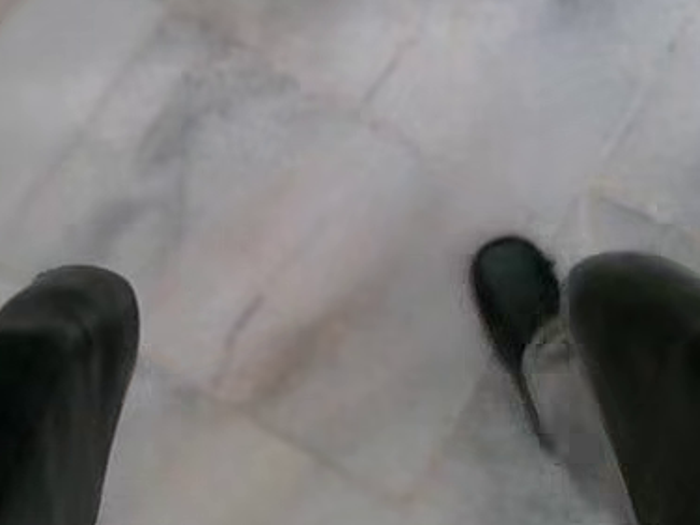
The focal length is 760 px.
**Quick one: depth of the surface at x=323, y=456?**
660 mm

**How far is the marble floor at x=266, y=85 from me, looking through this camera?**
634 mm

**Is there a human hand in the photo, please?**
No, there isn't.

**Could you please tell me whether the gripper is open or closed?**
It is open.

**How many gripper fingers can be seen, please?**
There are two gripper fingers in view.

